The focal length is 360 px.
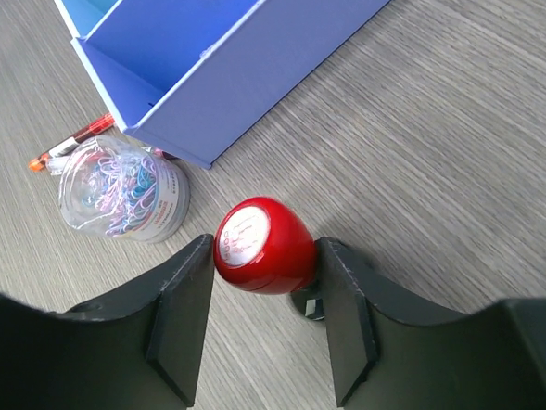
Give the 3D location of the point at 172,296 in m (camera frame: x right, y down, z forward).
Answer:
(-0.026, 0.024, 0.094)

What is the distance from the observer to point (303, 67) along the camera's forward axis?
8.37 inches

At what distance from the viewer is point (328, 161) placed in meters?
0.21

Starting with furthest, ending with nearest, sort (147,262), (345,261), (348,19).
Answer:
(147,262), (348,19), (345,261)

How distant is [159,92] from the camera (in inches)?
10.02

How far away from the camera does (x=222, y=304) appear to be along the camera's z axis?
0.710ft

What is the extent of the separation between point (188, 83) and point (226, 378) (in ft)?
0.53

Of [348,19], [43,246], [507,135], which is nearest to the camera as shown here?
[507,135]

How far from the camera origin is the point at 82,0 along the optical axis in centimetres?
24.5

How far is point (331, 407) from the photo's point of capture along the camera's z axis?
0.591ft

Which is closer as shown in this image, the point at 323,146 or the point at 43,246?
the point at 323,146

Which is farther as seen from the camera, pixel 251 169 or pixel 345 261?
pixel 251 169

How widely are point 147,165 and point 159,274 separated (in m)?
0.13

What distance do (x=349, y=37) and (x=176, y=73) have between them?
119 mm

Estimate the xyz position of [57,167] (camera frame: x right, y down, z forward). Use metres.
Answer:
(-0.178, -0.031, 0.296)

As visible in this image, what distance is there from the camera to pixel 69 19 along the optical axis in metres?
0.21

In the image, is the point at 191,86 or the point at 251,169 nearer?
the point at 191,86

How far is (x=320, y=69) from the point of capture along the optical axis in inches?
8.71

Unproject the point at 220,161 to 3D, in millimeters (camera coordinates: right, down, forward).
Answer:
(-35, -28, 238)

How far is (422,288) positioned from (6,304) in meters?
0.17

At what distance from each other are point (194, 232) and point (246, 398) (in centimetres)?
10.2

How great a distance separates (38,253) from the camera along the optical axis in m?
0.29

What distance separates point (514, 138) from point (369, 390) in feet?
0.49
